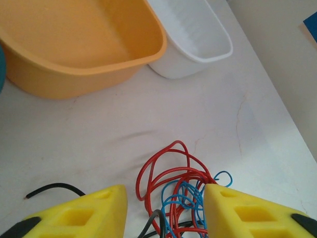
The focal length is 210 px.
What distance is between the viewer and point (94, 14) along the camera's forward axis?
10.49 inches

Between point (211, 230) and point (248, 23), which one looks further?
point (248, 23)

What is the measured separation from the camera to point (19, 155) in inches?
6.31

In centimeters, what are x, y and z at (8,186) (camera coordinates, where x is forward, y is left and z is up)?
(14.9, 10.9, -4.9)

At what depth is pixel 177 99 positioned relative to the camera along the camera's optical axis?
0.298 m

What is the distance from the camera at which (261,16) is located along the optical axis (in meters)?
0.627

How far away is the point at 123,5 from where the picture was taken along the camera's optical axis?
252 millimetres

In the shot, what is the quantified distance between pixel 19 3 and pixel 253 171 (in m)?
0.388

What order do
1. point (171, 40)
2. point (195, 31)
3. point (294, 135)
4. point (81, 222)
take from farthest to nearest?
point (294, 135) > point (195, 31) > point (171, 40) > point (81, 222)

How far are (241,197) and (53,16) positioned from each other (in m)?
0.257

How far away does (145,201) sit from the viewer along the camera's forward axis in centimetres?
18.9

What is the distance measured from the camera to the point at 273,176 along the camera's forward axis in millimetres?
366

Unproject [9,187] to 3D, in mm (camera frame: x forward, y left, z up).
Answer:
(149, 108, -50)

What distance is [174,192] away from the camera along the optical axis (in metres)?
0.216

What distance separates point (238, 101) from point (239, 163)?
13.9cm

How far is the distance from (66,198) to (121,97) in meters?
0.121

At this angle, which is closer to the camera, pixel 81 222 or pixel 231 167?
pixel 81 222

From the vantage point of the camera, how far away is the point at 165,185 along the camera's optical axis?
226 millimetres

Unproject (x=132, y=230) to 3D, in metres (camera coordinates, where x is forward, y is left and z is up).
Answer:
(0.186, 0.024, -0.102)

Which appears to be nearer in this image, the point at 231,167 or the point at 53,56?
the point at 53,56

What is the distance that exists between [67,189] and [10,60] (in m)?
0.105

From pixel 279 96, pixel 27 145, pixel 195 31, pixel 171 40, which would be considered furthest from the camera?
pixel 279 96

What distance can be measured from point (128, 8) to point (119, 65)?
0.120 metres
